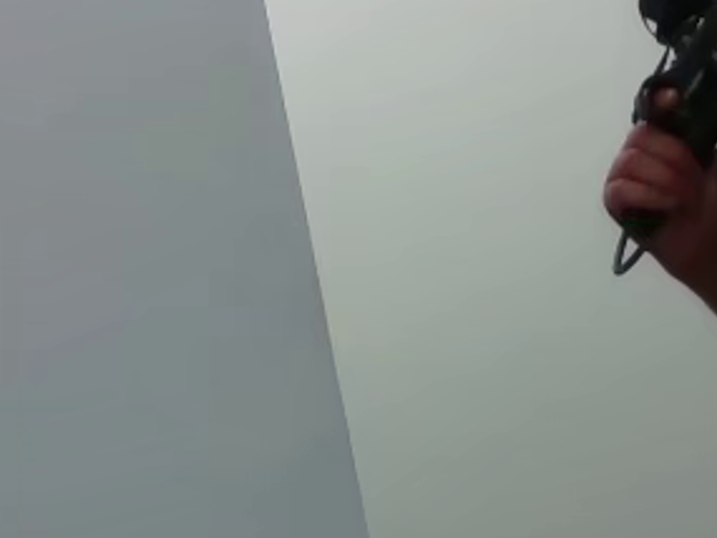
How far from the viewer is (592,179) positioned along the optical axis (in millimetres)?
2176

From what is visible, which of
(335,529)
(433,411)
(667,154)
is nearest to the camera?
(335,529)

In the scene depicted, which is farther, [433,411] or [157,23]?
[433,411]

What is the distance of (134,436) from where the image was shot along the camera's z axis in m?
0.809

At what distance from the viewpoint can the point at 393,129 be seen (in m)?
2.161

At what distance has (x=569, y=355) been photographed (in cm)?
215.3

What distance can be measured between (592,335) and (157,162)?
1405 mm

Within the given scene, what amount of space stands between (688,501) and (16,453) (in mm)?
1507

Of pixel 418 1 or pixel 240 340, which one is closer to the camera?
pixel 240 340

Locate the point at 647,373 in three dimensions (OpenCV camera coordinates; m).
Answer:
(0.395, 0.145, 2.167)

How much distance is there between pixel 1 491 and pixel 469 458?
137.0 cm

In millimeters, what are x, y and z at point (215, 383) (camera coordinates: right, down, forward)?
(-77, 61, 819)

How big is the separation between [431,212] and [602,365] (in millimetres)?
316

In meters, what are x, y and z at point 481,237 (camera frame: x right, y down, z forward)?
(0.169, -0.043, 2.152)

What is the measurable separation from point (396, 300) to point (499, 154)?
0.813 feet

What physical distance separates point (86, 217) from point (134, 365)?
0.085 m

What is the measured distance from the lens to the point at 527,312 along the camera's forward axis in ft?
7.056

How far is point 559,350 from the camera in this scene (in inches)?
84.72

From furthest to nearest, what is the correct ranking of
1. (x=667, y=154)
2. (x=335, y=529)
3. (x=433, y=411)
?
(x=433, y=411) → (x=667, y=154) → (x=335, y=529)

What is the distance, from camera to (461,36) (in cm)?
218.1

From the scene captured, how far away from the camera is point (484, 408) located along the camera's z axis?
2.127 meters

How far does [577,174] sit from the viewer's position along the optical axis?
2179 millimetres

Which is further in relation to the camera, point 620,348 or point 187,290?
point 620,348
